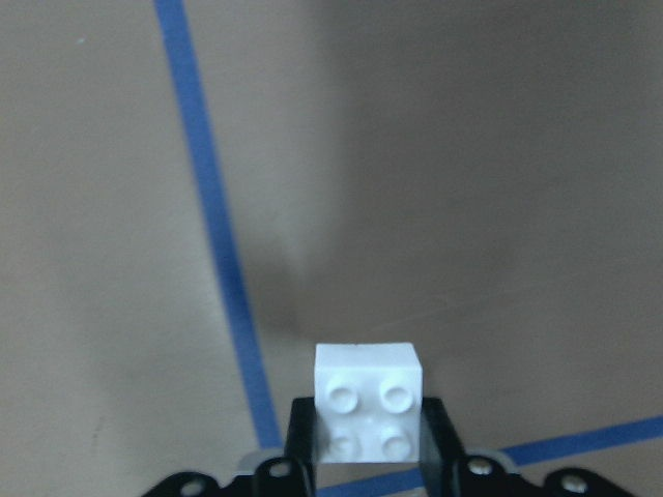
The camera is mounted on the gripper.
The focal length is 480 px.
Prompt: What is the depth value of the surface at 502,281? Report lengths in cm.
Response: 20 cm

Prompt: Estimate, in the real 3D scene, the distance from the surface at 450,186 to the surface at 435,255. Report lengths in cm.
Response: 3 cm

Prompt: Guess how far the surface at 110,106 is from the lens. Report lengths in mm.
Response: 189 mm

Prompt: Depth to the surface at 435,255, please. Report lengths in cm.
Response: 20 cm

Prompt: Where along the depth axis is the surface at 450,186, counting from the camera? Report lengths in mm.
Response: 192 mm

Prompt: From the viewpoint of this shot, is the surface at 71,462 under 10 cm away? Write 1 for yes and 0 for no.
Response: 0

